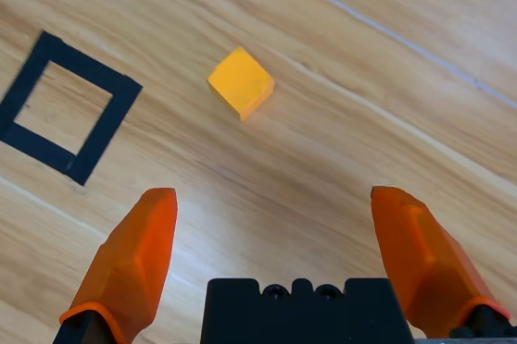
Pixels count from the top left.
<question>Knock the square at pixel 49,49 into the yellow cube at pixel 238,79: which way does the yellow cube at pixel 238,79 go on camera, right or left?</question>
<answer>Right.</answer>
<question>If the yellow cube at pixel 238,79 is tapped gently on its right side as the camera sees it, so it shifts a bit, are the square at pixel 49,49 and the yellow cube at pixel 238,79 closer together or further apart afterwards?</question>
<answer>Closer together.</answer>
